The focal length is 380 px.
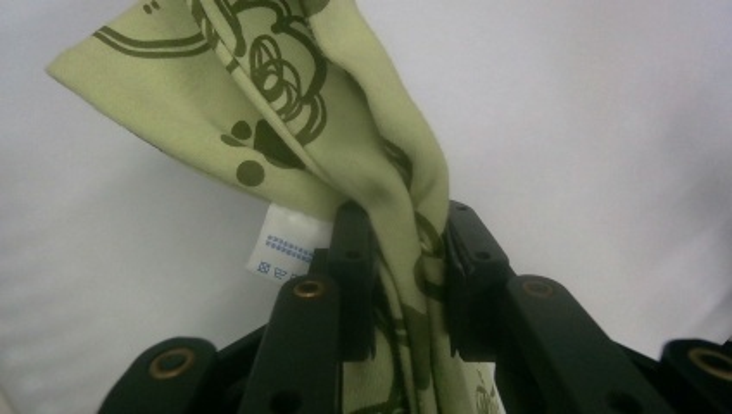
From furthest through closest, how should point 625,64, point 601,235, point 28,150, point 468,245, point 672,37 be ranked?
point 672,37, point 625,64, point 601,235, point 28,150, point 468,245

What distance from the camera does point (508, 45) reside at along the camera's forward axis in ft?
0.870

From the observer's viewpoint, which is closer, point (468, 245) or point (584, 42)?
point (468, 245)

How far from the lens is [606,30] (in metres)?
0.300

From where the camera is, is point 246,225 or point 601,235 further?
point 601,235

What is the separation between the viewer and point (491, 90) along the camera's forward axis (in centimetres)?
25.8

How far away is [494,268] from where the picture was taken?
77mm

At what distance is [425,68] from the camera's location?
0.241m

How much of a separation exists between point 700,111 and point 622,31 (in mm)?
109

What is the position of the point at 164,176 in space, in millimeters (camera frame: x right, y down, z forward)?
(-100, -15, 187)

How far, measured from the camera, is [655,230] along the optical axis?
0.993 feet

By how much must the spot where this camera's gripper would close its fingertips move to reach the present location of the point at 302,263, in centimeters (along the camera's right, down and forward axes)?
(-3.0, 1.1, 0.6)

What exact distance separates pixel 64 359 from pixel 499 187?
0.257 meters

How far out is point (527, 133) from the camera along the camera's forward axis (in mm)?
266

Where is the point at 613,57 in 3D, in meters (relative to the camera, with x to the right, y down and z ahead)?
(0.202, -0.121, 0.300)

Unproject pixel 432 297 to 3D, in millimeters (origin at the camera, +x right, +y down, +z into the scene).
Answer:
(17, 22, 91)

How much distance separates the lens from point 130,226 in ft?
0.591

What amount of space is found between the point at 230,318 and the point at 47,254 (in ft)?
0.284

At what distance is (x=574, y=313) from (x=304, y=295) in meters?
0.048

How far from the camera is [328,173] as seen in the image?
0.098 metres

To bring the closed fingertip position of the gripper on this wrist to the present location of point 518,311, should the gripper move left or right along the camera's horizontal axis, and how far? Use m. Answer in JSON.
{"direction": "right", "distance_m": 0.017}

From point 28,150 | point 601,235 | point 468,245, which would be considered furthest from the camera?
point 601,235

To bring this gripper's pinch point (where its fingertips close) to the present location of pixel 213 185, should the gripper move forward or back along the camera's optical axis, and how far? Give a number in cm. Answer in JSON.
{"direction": "forward", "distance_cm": 8.1}

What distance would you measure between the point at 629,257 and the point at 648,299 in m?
0.038

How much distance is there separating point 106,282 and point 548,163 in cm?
28.0

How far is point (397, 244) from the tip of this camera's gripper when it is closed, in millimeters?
22

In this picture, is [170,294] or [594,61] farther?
[594,61]
